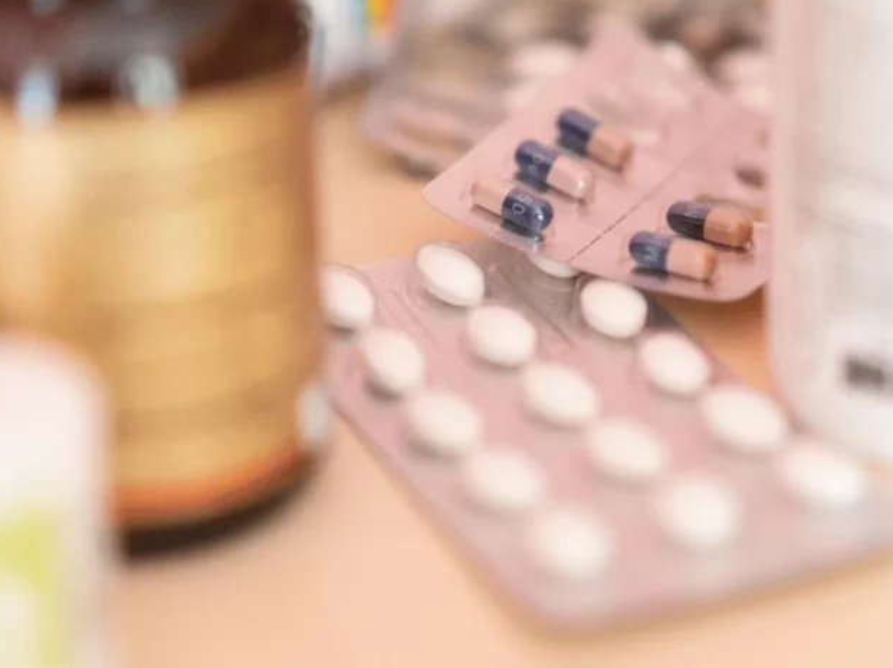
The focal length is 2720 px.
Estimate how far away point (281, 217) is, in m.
0.38
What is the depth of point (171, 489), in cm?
37.9
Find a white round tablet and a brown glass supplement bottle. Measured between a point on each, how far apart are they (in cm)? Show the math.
White round tablet: pixel (821, 476), depth: about 39.2 cm
Brown glass supplement bottle: pixel (125, 131), depth: about 35.9 cm
Difference in the image plane: about 10.6 cm
Depth difference = 39.2 - 35.9 = 3.3 cm
Distance = sqrt(difference in the image plane^2 + depth difference^2) = sqrt(10.6^2 + 3.3^2) = 11.1 cm
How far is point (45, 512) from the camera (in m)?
0.33
